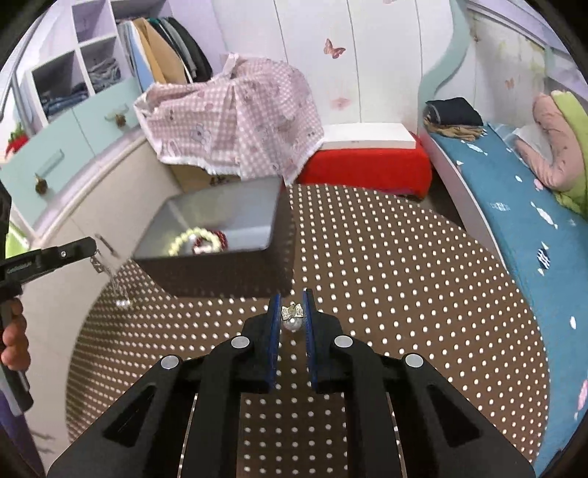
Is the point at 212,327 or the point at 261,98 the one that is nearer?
the point at 212,327

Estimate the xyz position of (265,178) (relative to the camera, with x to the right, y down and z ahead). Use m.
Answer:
(-0.023, -0.066, 0.215)

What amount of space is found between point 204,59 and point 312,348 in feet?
4.87

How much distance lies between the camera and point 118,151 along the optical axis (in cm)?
69.1

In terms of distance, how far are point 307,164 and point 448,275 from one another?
1090mm

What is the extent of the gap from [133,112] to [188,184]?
0.45m

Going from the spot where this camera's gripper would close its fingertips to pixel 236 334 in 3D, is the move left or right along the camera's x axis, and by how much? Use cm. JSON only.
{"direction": "left", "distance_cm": 4.7}

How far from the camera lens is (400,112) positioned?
1129 mm

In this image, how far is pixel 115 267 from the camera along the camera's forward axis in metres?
0.63

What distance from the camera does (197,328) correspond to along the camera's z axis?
19.5cm

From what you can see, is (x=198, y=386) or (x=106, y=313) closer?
(x=198, y=386)

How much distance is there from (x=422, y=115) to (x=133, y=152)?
152.9 centimetres

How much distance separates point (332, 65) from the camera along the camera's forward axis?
99.9 centimetres

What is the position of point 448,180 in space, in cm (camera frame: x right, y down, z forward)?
(74.8, -30.5, 85.3)

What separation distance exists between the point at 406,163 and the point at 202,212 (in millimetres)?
1142

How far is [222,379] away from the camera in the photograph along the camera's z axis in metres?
0.06

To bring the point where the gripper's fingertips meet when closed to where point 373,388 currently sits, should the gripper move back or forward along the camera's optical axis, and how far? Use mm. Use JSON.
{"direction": "back", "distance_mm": 76}

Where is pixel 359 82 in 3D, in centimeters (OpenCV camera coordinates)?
(41.5, -96.8, 104.8)

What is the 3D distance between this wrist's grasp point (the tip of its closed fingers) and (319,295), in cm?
7.0

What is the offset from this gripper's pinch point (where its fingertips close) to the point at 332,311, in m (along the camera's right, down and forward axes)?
(0.035, 0.019, 0.053)

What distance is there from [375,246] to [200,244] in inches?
7.98

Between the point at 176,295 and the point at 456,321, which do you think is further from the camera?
the point at 176,295

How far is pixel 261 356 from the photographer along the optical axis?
0.07m

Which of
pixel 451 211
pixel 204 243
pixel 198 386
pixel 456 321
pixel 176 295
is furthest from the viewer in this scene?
pixel 451 211

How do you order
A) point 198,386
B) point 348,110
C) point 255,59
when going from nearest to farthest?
point 198,386, point 255,59, point 348,110

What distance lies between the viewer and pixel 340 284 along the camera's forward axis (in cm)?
19.8

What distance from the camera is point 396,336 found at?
0.509 feet
